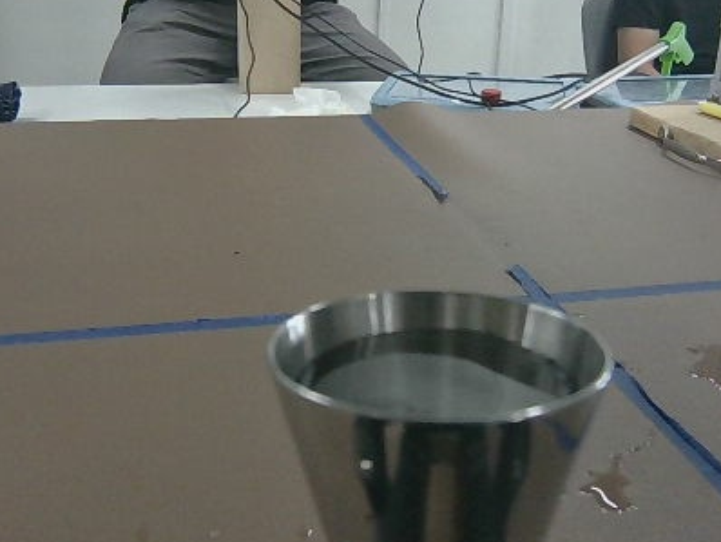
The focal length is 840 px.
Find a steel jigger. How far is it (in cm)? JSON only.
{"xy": [439, 446], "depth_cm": 14.4}
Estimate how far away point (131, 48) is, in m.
1.503
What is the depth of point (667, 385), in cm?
34.6
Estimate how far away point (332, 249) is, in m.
0.474
